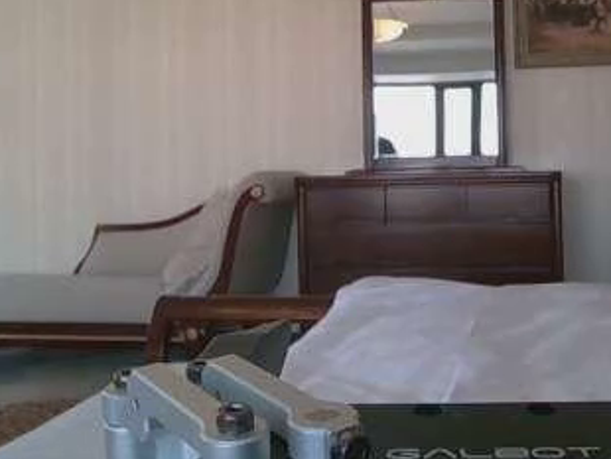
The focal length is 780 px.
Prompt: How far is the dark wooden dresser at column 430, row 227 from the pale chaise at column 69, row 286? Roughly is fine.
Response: My estimate is 1.6 m.

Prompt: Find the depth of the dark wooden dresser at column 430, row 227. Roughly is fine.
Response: The dark wooden dresser at column 430, row 227 sits about 3.3 m away.

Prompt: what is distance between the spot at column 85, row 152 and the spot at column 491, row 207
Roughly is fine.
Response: The distance is about 2.2 m.

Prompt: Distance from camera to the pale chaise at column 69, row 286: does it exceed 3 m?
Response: yes

